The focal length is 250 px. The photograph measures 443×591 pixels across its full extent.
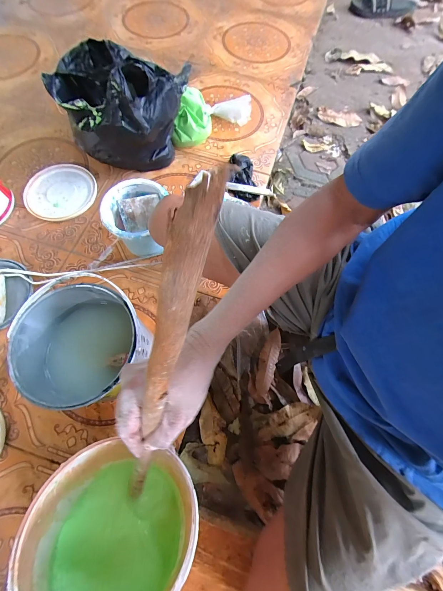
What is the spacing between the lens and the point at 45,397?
35.5 centimetres

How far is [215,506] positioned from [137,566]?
149 millimetres

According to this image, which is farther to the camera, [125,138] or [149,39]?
[149,39]

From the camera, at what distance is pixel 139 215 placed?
568 millimetres

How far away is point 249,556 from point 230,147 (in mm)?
943

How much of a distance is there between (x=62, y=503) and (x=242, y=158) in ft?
2.61

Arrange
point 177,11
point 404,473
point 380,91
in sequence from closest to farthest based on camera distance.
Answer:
point 404,473 < point 380,91 < point 177,11

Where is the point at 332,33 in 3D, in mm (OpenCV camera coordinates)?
(452, -1061, 1033)

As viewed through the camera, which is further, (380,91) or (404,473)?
(380,91)

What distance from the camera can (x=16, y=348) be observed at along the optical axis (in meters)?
0.38

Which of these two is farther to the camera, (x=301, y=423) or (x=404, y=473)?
(x=301, y=423)

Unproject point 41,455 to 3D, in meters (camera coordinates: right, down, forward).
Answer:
(-0.336, 0.300, 0.476)

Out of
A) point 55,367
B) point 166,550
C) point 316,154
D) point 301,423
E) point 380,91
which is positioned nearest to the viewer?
point 166,550

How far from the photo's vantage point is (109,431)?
0.49 meters

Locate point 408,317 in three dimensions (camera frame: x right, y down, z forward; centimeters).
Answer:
(17.9, 2.1, 24.5)

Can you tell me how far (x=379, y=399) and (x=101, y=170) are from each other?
81.7 cm

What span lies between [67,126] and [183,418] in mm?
925

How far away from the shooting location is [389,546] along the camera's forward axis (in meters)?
0.29

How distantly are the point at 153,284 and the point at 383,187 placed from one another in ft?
1.60

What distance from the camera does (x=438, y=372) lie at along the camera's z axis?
0.23 metres

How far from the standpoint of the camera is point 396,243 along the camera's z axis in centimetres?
23.3

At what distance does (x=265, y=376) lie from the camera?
1.832ft

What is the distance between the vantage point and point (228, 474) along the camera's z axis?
50.7 centimetres
